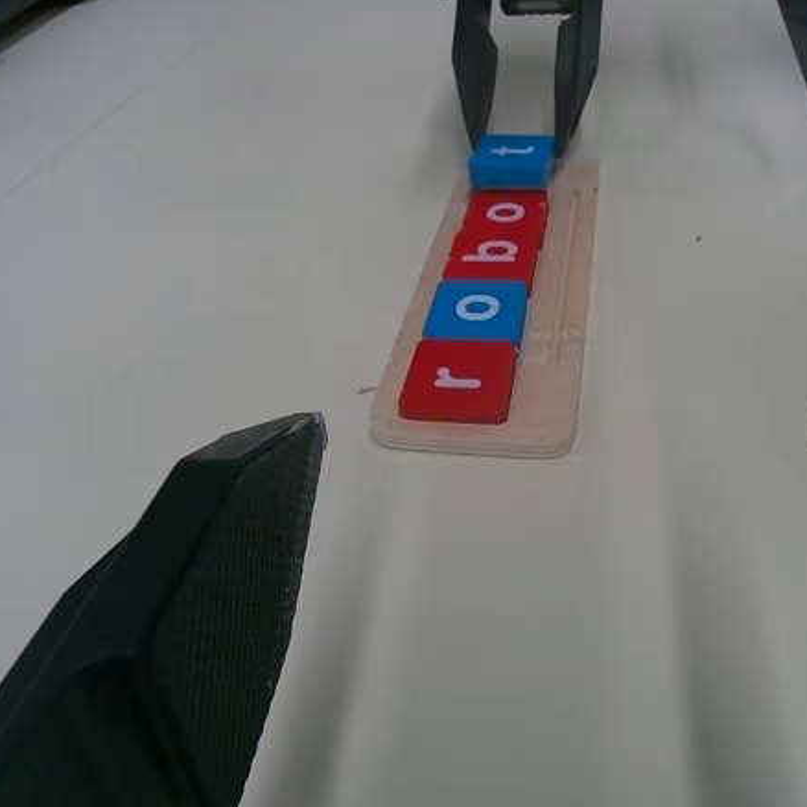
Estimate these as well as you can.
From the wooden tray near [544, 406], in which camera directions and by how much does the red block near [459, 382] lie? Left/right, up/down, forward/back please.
Left: 25 millimeters, up: 7 millimeters, forward: 3 millimeters.

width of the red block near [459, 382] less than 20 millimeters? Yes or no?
No.

